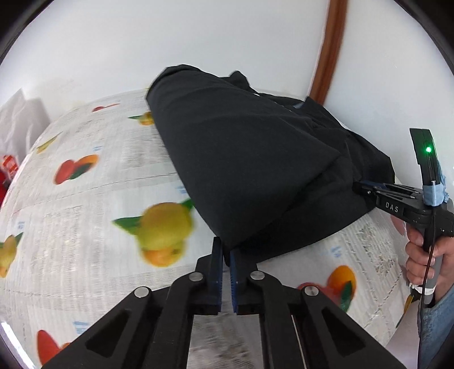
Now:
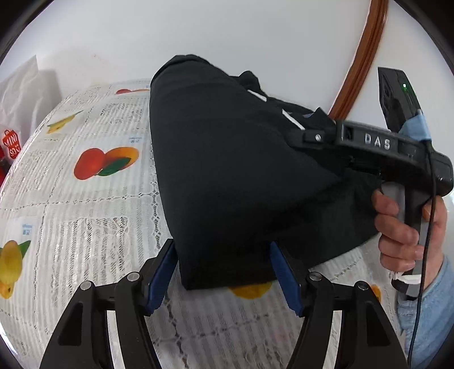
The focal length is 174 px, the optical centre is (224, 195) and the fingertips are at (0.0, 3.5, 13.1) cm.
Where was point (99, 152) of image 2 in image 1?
[71, 162]
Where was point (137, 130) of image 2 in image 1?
[100, 140]
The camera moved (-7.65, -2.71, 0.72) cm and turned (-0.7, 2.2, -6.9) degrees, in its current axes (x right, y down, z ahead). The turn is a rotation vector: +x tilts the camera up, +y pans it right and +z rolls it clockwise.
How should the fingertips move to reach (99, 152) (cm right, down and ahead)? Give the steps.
Same point in image 1: (71, 162)
Lens distortion: too large to triangulate
Depth by eye ≈ 16.4 cm
Right of the camera ≈ -14.9 cm
Down from the camera ≈ -5.2 cm
From the fingertips = (right, down, depth) - fingertips = (-14.9, -5.2, 16.4) - (0.0, 3.5, 13.1) = (-14.9, -8.7, 3.3) cm
Would the fingertips close on that exact spot? no
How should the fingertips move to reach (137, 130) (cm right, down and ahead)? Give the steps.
Same point in image 1: (100, 140)
Lens distortion: too large to triangulate
Depth by eye ≈ 20.4 cm
Right of the camera ≈ -11.9 cm
Down from the camera ≈ -9.0 cm
From the fingertips = (right, down, depth) - fingertips = (-11.9, -9.0, 20.4) - (0.0, 3.5, 13.1) = (-11.9, -12.5, 7.3) cm
Would the fingertips close on that exact spot? no
